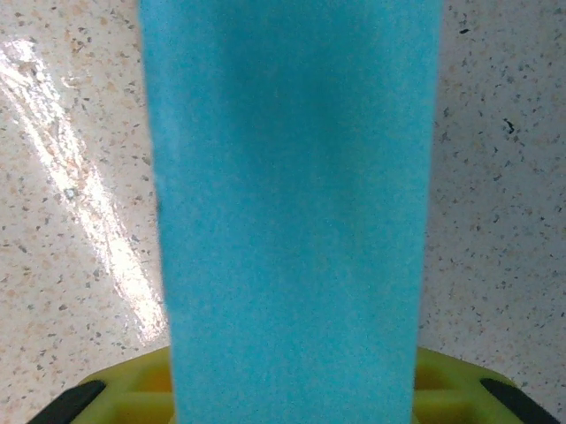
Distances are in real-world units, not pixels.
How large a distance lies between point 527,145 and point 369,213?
17.2cm

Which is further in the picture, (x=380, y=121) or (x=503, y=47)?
(x=503, y=47)

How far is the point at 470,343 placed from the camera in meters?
0.198

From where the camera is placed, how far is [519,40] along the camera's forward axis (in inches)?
6.42

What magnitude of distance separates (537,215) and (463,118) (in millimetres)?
70

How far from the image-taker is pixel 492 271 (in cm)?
19.0

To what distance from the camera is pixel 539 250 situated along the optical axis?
190 millimetres

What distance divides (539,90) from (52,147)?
0.760ft

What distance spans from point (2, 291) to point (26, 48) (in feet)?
0.365

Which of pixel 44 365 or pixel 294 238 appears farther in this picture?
pixel 44 365

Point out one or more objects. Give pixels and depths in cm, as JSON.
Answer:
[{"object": "box", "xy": [292, 194], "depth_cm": 4.9}]

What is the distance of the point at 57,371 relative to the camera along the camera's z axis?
0.175 meters

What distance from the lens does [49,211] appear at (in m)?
0.157

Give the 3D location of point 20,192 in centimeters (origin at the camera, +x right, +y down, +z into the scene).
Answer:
(-11.9, -1.1, 15.4)

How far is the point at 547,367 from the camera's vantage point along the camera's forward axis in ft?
0.684

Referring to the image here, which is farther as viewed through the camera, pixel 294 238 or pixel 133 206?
pixel 133 206

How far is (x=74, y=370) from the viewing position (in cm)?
17.6

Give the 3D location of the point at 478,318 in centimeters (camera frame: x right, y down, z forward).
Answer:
(11.1, 5.9, 19.5)
